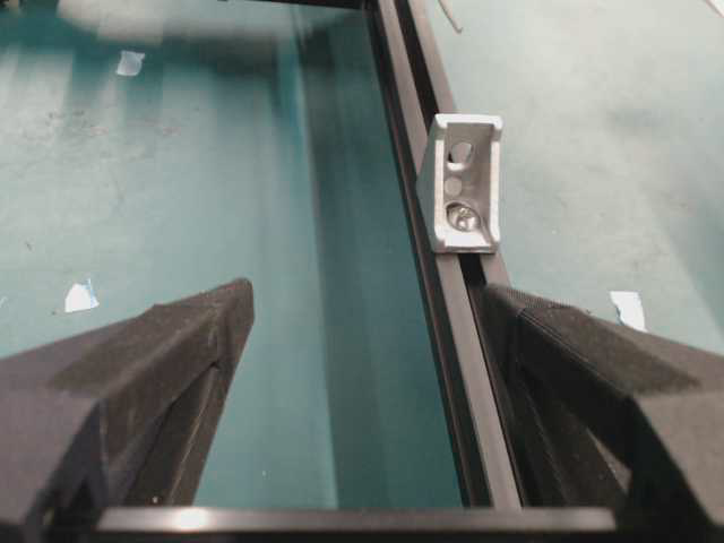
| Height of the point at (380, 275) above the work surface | 0 mm. |
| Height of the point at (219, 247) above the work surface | 0 mm. |
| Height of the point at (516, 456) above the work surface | 37 mm. |
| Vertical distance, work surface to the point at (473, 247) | 42 mm. |
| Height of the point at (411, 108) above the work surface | 37 mm. |
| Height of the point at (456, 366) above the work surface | 35 mm. |
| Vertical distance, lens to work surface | 179 mm. |
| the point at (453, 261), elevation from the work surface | 39 mm. |
